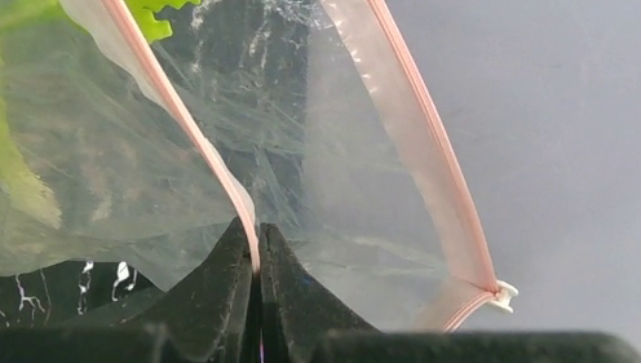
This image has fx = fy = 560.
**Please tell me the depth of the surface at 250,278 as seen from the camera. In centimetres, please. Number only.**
10.5

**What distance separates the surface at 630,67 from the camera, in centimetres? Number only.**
65.5

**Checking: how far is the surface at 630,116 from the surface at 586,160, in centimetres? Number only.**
6.6

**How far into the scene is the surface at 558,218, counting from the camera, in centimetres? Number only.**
70.7

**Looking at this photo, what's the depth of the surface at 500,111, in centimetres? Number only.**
72.2

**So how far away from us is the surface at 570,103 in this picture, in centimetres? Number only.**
68.5

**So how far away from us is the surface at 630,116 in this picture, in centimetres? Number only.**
66.1

